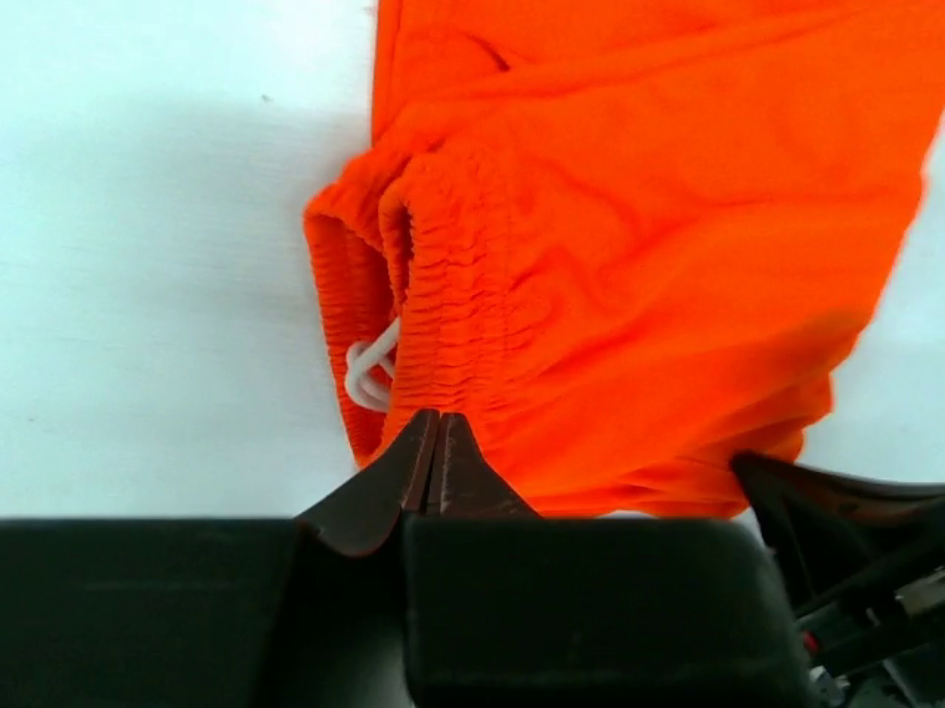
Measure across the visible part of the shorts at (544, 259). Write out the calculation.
Physical size ≈ 28.0 cm
Endpoints: (312, 259), (895, 259)
Apparent size = 895 - 312 = 583 px
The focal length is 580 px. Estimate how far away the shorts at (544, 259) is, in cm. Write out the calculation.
Depth = focal length * physical size / apparent size = 580 * 28.0 / 583 = 27.9 cm
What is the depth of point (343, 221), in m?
0.24
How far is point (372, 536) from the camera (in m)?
0.07
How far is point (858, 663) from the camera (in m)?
0.21
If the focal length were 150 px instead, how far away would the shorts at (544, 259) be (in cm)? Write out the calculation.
Depth = focal length * physical size / apparent size = 150 * 28.0 / 583 = 7.2 cm
